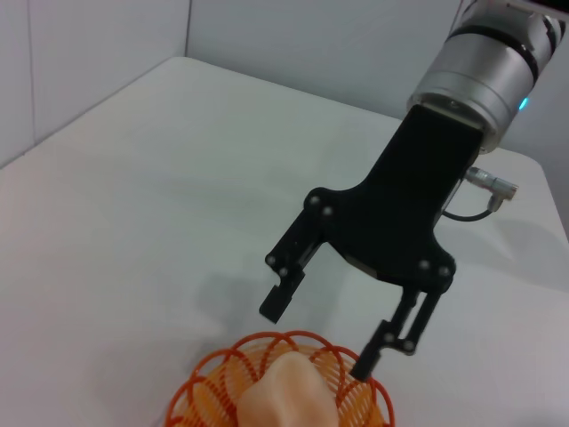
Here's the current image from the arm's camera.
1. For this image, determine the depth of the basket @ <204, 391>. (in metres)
0.334 metres
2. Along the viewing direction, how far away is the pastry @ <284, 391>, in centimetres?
30.4 centimetres
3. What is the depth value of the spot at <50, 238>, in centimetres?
46.2 centimetres
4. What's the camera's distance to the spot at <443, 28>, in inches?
30.8 inches
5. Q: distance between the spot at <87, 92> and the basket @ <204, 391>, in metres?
0.433 metres
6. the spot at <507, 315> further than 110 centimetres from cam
no
